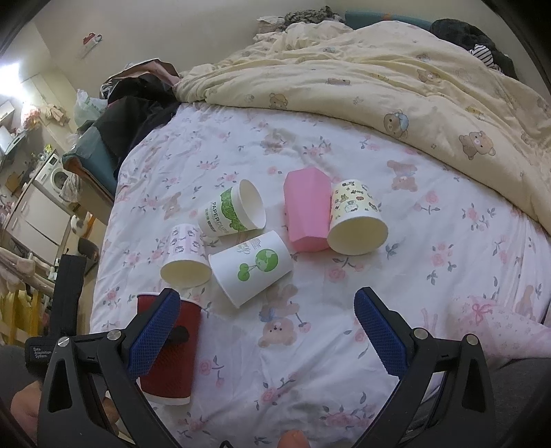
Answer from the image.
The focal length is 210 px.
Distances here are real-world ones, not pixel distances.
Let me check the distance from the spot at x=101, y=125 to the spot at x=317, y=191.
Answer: 75.9 cm.
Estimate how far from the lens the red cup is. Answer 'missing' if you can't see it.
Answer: 18.1 cm.
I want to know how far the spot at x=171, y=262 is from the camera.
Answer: 24.1 cm.
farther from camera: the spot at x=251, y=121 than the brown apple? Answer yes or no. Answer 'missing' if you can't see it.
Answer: missing
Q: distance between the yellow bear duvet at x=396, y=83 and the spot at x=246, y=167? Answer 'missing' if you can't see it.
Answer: 40.8 cm.
